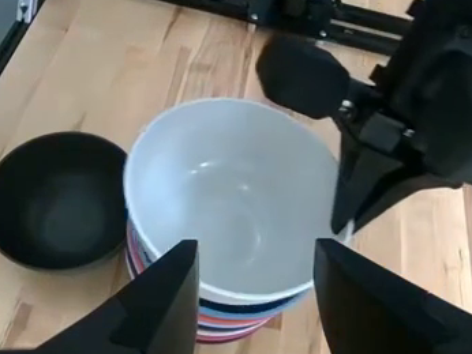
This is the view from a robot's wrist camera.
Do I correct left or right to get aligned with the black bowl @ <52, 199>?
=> Left
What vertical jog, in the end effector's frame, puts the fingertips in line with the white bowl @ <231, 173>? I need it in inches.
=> Down by 2.2in
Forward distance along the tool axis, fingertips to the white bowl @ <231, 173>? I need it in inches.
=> 8.8in
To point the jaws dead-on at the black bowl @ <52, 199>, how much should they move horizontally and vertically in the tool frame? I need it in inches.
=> Left by 7.6in and down by 5.1in
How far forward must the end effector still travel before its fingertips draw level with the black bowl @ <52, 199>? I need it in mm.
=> 346mm
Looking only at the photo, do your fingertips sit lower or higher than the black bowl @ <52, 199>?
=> Lower
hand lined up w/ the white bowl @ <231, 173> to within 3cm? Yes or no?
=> No
